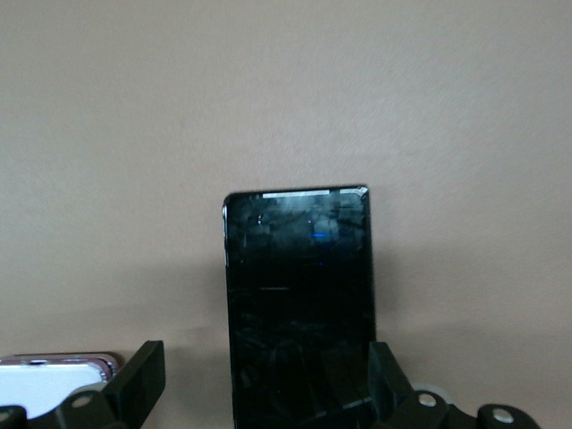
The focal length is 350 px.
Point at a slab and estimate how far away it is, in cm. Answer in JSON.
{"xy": [298, 295], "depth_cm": 16.4}
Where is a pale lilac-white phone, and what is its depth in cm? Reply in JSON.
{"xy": [54, 375], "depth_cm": 17.4}
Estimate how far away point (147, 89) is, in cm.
18.2
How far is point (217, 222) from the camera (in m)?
0.18
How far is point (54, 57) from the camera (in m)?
0.19
